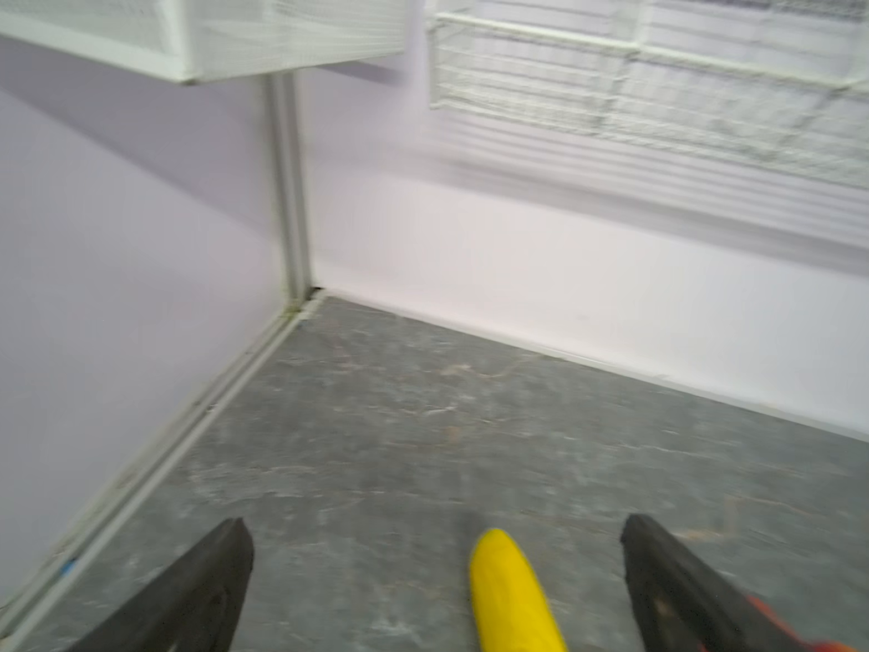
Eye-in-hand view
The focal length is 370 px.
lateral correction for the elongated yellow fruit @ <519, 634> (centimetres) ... right: 5.7
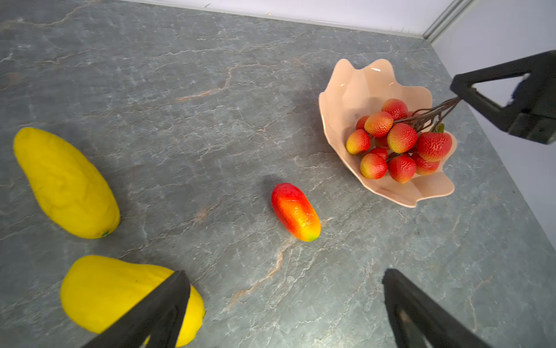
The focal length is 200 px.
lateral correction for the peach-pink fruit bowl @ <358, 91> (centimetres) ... right: 14.9
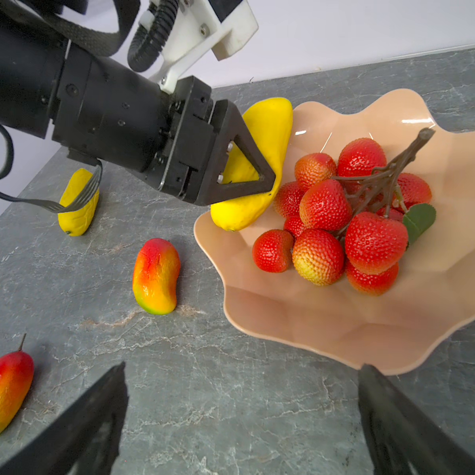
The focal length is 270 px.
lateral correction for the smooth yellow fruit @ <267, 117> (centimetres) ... right: 2.6
